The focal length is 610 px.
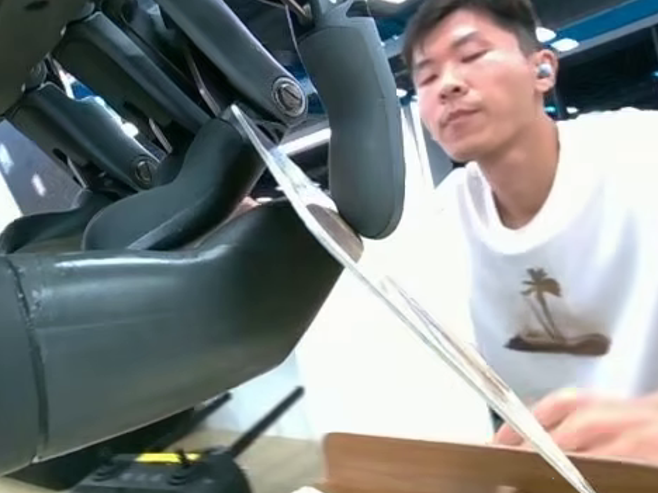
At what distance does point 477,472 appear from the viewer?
218 millimetres

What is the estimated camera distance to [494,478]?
0.213m

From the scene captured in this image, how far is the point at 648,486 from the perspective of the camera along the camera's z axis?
0.179 meters

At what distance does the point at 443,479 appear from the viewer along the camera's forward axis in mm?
228

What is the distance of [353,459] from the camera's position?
25.8cm

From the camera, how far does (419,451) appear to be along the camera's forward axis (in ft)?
0.770
